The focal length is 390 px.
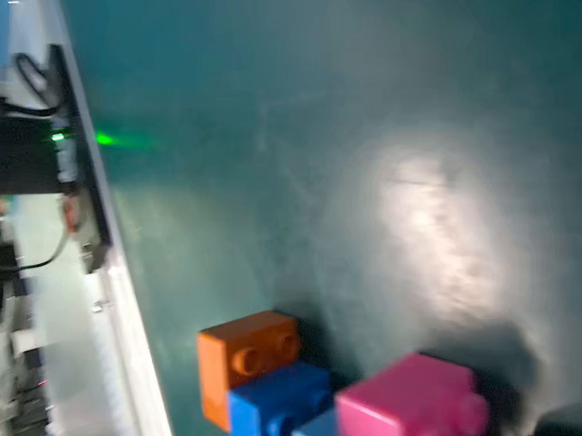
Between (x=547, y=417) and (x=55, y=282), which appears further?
(x=55, y=282)

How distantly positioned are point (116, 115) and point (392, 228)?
0.254 m

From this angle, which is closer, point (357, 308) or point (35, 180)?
point (357, 308)

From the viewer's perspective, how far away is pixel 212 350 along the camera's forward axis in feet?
0.452

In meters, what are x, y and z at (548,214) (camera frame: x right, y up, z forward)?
(0.056, 0.001, 0.075)

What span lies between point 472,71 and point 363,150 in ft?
0.126

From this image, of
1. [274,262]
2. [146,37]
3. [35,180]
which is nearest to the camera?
[274,262]

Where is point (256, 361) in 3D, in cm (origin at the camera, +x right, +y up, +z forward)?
(-1.1, -4.8, 13.7)

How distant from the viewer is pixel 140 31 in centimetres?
25.5

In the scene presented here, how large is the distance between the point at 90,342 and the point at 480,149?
0.458 meters

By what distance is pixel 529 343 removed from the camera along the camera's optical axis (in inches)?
3.11

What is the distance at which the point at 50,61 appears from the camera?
39.9 centimetres

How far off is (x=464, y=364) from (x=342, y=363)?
0.048m

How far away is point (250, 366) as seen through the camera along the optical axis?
13.6 cm

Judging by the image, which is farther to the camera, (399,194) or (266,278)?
(266,278)

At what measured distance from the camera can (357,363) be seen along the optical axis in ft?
0.410

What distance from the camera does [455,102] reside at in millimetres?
93

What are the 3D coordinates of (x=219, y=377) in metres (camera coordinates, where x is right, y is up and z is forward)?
(-0.024, -0.052, 0.135)

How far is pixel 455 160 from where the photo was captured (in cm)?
9.3

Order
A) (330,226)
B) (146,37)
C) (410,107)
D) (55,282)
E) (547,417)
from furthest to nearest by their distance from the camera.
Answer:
(55,282) > (146,37) > (330,226) > (410,107) > (547,417)

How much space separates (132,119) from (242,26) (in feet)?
0.457

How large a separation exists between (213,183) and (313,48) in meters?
0.086

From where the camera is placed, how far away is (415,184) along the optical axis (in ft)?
0.339
